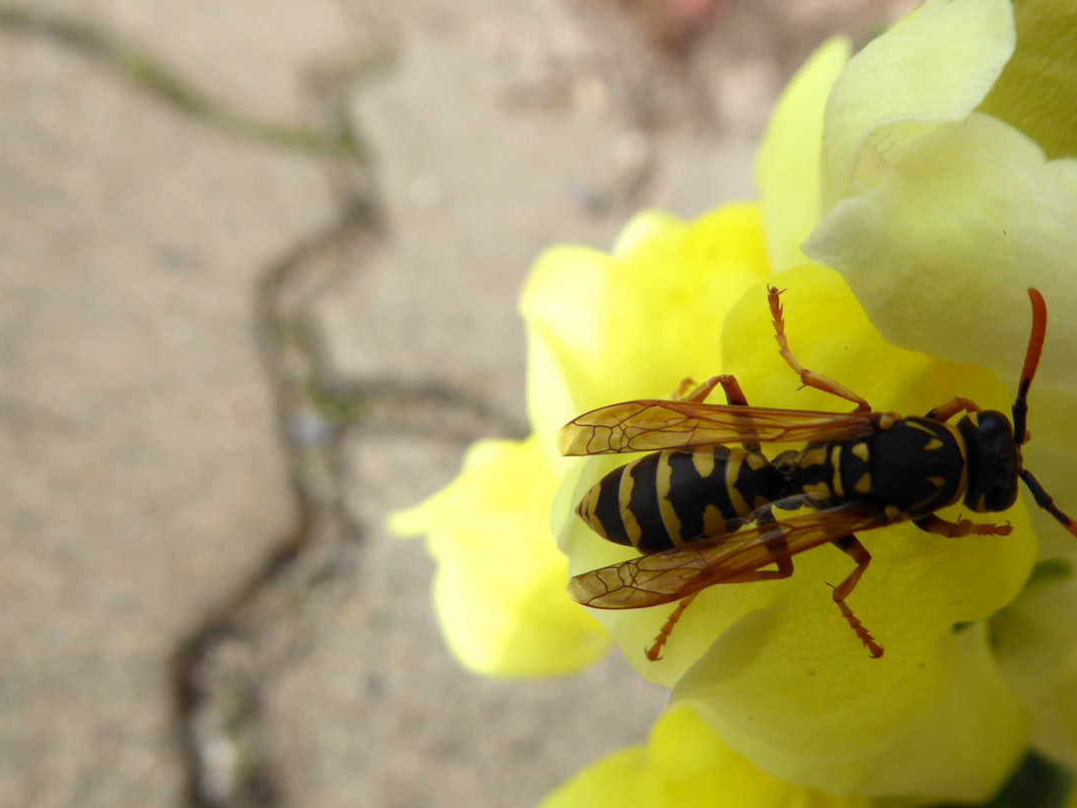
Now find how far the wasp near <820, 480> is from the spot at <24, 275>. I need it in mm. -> about 91 millimeters
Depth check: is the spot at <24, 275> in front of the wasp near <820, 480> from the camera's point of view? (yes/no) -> no
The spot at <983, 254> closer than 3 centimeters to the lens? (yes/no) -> no
